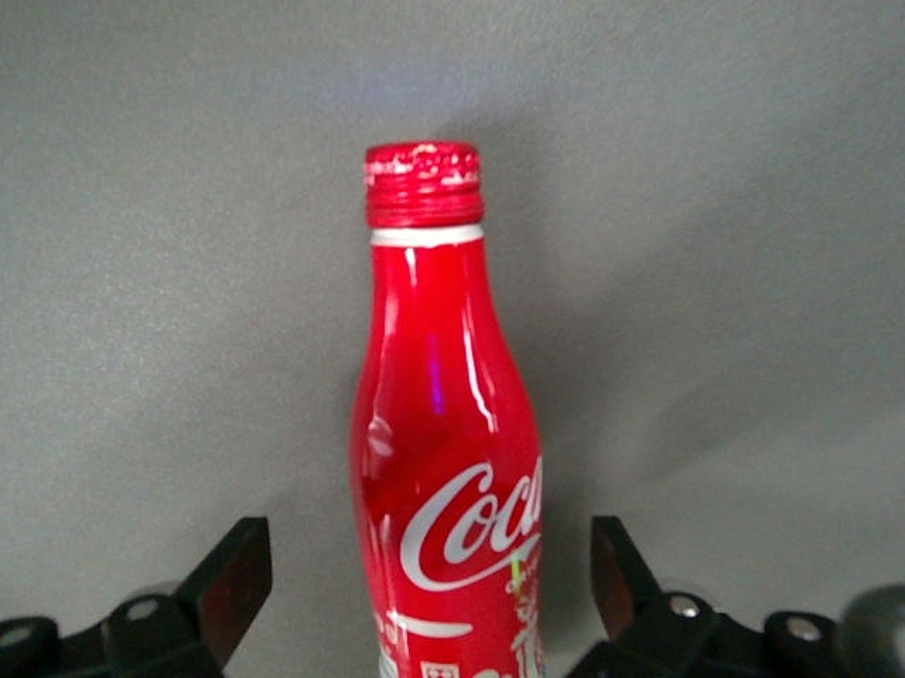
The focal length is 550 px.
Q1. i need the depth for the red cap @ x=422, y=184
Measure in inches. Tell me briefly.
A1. The red cap @ x=422, y=184 lies at roughly 4.4 in from the camera.

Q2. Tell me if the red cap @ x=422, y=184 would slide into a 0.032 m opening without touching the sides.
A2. Yes.

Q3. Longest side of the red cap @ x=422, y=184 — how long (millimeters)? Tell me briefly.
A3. The length of the red cap @ x=422, y=184 is about 25 mm.

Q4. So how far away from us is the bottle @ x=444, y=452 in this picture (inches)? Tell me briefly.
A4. The bottle @ x=444, y=452 appears at a camera distance of 4.7 in.

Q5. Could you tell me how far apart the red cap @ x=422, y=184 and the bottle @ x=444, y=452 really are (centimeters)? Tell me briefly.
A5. Measured in 3D, the distance from the red cap @ x=422, y=184 to the bottle @ x=444, y=452 is 5.8 cm.

